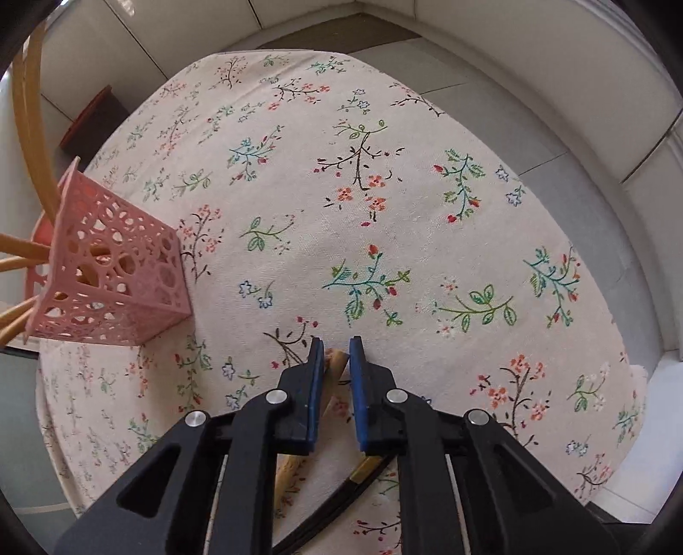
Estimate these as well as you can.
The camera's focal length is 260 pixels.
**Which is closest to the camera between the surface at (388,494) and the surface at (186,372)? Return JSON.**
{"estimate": "surface at (388,494)"}

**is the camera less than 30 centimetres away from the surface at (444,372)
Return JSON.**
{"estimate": true}

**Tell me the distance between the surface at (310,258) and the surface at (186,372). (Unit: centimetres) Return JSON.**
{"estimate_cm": 10.7}

